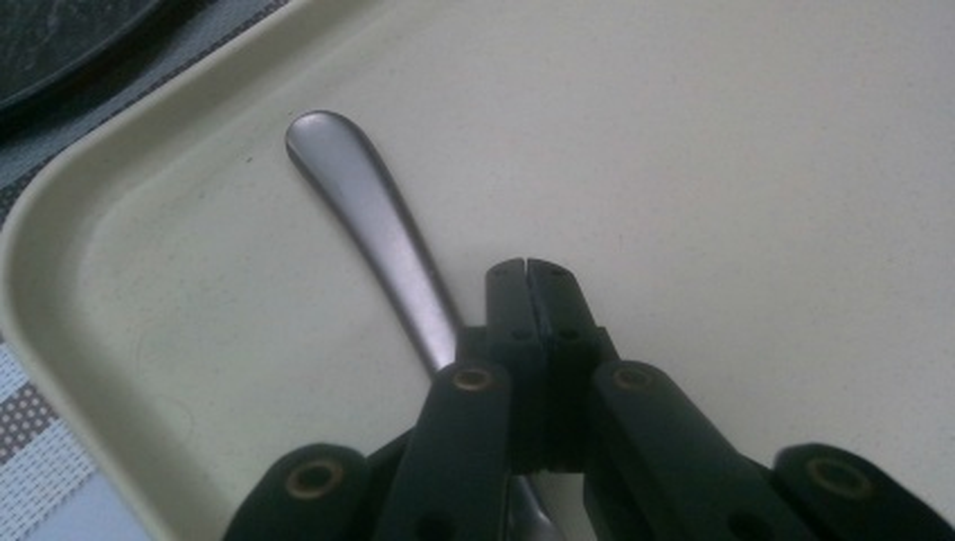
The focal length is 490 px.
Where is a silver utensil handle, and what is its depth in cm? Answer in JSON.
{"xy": [332, 152], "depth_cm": 12.1}
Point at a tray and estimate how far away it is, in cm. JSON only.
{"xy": [694, 149], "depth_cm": 13.2}
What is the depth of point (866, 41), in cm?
15.1
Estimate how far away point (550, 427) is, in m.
0.076
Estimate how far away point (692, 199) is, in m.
0.128
